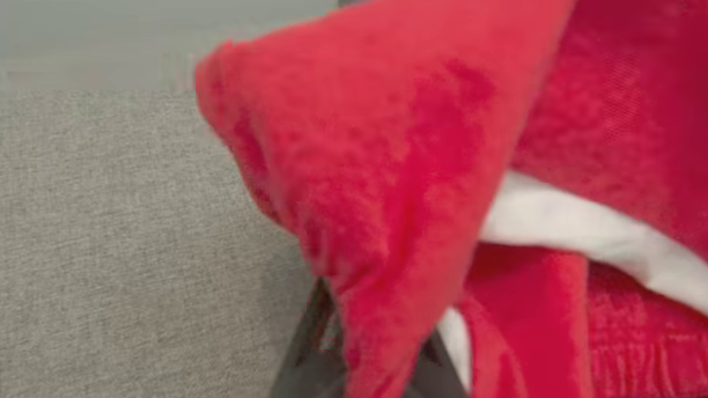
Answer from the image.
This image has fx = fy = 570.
| depth at pixel (122, 59) | 270 mm |
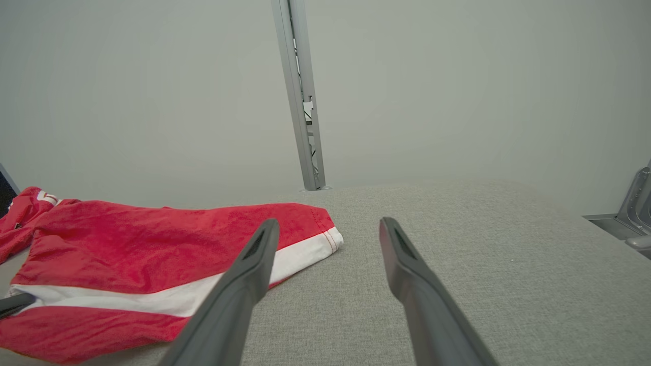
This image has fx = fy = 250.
| depth at pixel (542, 203) | 349 mm |
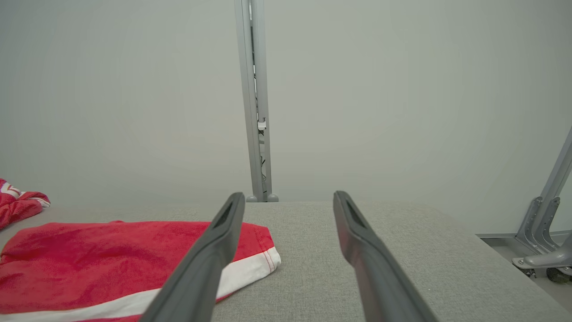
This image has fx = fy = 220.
| depth at pixel (157, 110) | 638 mm |
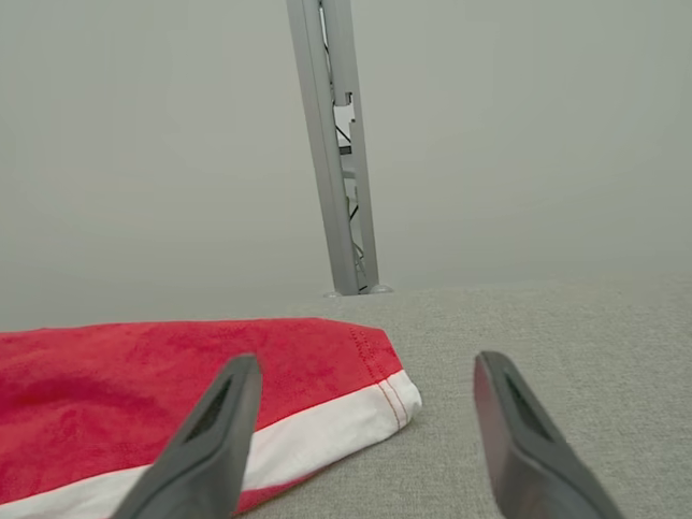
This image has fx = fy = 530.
| depth at pixel (257, 263) | 733 mm |
